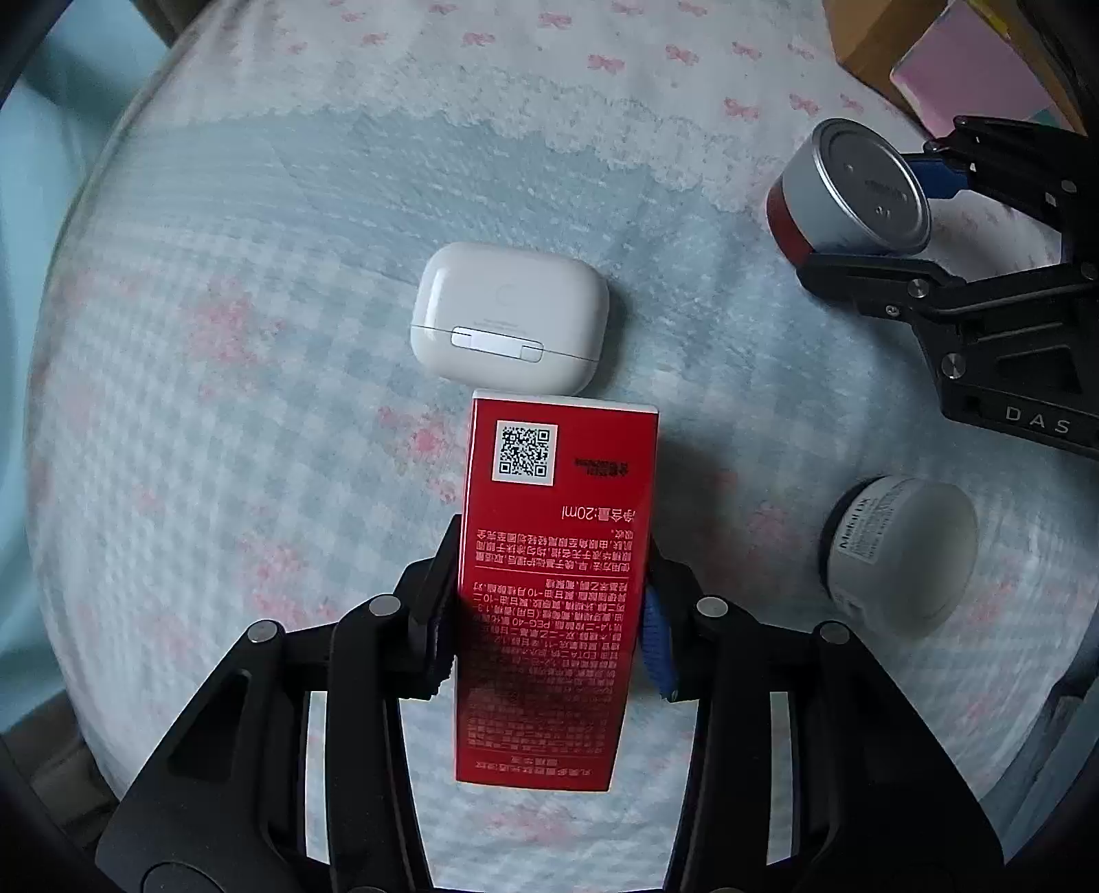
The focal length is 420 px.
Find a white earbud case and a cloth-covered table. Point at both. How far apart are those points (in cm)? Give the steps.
White earbud case: pixel (509, 317), depth ≈ 12.5 cm
Cloth-covered table: pixel (241, 310), depth ≈ 13.4 cm
Offset in the image plane ≈ 11.4 cm
Depth offset = 13.4 − 12.5 = 0.9 cm
Straight-line distance = √(offset in the image plane² + depth offset²) = √(11.4² + 0.9²) = 11.4 cm
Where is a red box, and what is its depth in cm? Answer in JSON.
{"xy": [557, 584], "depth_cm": 9.0}
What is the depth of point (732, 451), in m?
0.136
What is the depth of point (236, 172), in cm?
12.7
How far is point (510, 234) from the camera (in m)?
0.132
